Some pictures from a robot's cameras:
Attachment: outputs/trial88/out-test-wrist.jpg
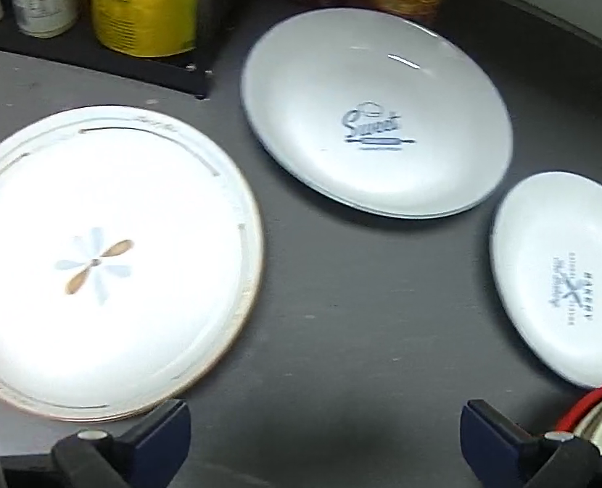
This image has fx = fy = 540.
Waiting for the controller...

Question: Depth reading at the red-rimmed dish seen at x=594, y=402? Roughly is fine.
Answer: 10 inches

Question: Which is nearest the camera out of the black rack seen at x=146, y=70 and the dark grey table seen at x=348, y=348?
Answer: the dark grey table

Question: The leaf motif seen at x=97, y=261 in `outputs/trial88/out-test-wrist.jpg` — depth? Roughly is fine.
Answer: 12 inches

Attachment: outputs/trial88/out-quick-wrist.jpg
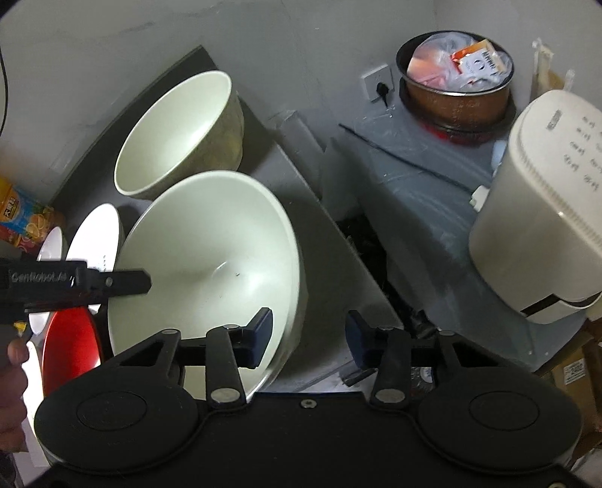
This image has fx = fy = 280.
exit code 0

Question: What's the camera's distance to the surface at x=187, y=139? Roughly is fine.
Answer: 11 inches

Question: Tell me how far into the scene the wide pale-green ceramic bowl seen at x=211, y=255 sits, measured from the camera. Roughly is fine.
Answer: 7 inches

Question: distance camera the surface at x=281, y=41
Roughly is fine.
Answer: 16 inches

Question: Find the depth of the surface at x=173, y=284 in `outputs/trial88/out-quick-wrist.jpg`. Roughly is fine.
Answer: 7 inches

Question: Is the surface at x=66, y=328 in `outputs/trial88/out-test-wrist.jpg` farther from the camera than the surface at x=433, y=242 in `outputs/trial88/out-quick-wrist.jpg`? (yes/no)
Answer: no

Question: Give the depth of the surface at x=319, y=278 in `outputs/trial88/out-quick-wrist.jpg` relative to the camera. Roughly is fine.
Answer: 7 inches

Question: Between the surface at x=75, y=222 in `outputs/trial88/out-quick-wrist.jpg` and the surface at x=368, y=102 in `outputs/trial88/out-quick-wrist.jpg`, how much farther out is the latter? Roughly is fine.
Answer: 12 inches

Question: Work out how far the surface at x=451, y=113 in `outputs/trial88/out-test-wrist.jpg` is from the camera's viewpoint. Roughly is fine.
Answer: 16 inches

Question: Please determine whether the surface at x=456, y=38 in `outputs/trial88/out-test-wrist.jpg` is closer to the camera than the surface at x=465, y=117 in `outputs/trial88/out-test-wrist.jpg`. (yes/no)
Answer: no

